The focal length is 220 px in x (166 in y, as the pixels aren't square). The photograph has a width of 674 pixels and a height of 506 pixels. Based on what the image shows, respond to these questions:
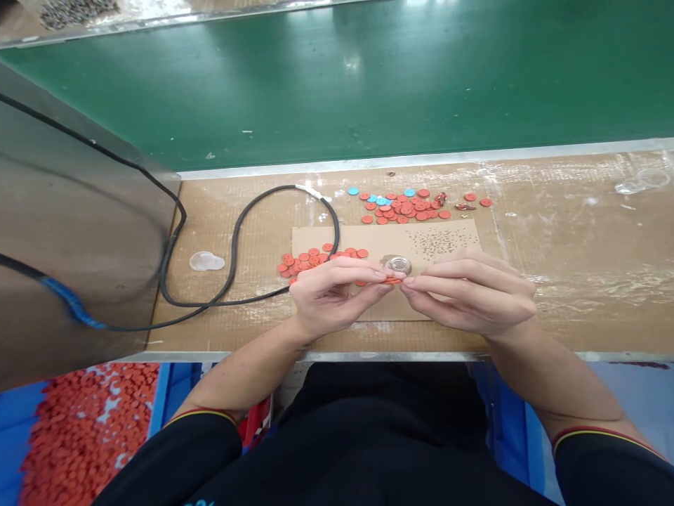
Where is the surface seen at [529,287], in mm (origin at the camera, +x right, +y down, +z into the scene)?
(134, 31, 150)

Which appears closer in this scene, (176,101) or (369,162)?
(369,162)

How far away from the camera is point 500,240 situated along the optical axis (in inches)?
12.96

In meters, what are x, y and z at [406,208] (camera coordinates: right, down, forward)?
(0.111, -0.094, 0.350)

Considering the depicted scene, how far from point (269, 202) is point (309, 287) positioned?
10.74 inches

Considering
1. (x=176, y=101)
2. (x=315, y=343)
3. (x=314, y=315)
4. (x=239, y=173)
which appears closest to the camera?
(x=314, y=315)

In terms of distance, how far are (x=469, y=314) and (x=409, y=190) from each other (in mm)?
281

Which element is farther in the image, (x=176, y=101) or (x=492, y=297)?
(x=176, y=101)

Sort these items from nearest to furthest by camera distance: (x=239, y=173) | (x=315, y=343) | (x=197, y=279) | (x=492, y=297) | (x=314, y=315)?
(x=492, y=297), (x=314, y=315), (x=315, y=343), (x=197, y=279), (x=239, y=173)

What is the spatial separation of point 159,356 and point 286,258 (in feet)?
0.895

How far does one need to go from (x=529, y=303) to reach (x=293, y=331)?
0.667 feet

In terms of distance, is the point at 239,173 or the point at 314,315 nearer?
the point at 314,315

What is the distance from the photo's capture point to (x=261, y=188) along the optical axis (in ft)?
1.299

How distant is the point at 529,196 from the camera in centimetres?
34.4

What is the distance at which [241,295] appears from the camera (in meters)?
0.349

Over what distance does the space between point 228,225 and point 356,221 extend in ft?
0.717

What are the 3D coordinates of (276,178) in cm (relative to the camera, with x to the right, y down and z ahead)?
(-11.0, -17.8, 40.0)

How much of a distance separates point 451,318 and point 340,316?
3.56 inches

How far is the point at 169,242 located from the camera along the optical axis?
0.383m

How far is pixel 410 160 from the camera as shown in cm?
38.3

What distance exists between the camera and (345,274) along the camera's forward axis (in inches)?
6.73

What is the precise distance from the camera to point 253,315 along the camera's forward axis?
338 millimetres

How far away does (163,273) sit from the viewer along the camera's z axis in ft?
1.191
